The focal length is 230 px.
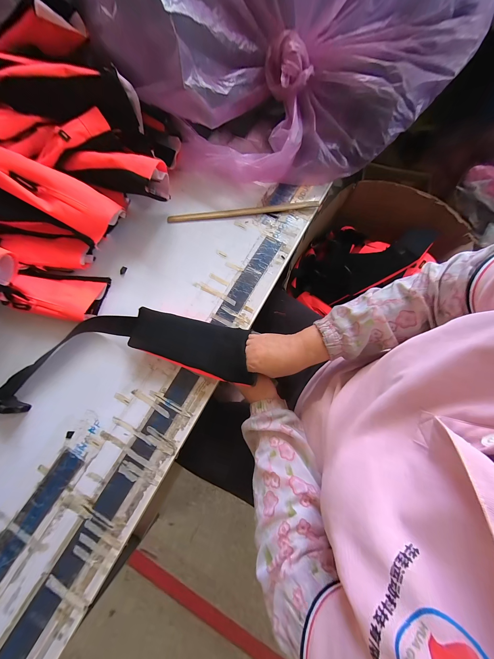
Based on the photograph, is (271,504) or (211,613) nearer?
(271,504)

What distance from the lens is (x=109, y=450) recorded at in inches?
15.26

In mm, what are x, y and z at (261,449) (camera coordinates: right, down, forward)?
(22, 181, 344)

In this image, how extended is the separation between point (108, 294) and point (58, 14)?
507 mm

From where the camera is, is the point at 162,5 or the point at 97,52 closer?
the point at 162,5

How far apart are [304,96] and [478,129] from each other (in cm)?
104.6

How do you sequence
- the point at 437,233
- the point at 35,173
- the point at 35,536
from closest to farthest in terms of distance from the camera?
the point at 35,536 < the point at 35,173 < the point at 437,233

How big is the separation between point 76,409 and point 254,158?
0.59 meters

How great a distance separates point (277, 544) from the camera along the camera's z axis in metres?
0.26

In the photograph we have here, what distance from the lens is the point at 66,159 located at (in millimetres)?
436

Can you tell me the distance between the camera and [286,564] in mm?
241

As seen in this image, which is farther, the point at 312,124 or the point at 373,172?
the point at 373,172

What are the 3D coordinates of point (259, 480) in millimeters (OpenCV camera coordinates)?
(18, 218, 327)

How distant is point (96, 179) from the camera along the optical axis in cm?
44.8

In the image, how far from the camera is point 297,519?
0.27 metres

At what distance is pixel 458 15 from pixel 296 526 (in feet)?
3.16

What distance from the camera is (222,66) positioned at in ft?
1.48

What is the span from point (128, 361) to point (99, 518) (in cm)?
25.0

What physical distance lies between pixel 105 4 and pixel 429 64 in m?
0.62

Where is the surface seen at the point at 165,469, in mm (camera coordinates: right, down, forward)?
(-137, 235, 382)

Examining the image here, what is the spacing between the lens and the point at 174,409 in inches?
15.96

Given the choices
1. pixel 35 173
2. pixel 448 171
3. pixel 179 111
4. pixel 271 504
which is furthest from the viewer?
pixel 448 171

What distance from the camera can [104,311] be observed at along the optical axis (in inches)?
17.77
